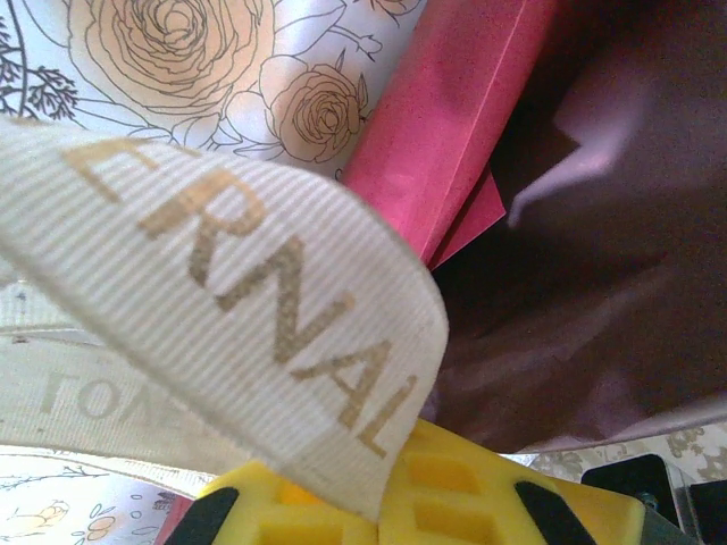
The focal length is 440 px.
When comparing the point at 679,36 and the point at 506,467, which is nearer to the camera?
the point at 506,467

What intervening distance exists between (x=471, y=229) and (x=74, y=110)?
0.088 m

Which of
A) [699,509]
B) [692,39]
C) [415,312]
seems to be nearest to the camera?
[415,312]

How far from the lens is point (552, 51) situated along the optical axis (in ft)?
0.315

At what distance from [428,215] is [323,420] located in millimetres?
57

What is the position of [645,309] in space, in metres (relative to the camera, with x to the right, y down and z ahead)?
(0.062, 0.008, 0.098)

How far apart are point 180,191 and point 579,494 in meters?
0.131

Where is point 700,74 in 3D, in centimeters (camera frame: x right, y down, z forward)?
(6.6, -4.0, 8.7)

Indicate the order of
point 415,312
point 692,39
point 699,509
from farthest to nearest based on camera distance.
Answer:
point 699,509 → point 692,39 → point 415,312

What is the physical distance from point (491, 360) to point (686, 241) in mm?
51

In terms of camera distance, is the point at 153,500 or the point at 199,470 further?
the point at 153,500

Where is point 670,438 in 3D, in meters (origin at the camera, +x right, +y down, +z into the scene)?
(0.382, 0.208, 0.551)

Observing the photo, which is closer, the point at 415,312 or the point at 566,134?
the point at 415,312

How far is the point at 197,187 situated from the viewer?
46 mm

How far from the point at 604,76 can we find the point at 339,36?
0.212 ft

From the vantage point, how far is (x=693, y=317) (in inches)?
3.65

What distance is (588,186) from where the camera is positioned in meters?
0.102

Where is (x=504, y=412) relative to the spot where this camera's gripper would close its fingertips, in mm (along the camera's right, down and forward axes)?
(33, 1, 19)

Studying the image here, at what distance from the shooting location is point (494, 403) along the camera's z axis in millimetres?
114

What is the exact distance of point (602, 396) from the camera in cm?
10.2

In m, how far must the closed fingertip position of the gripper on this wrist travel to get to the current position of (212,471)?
0.044

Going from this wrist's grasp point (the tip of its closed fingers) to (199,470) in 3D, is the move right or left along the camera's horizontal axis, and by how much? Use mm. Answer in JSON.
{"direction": "left", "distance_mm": 43}

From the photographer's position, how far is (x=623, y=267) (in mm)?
101

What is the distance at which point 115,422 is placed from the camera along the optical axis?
0.102 m

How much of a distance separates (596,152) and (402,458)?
0.260 ft

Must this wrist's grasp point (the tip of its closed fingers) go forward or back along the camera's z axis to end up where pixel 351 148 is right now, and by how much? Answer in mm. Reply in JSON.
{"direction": "forward", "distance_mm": 41}

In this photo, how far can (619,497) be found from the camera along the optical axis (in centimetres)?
12.2
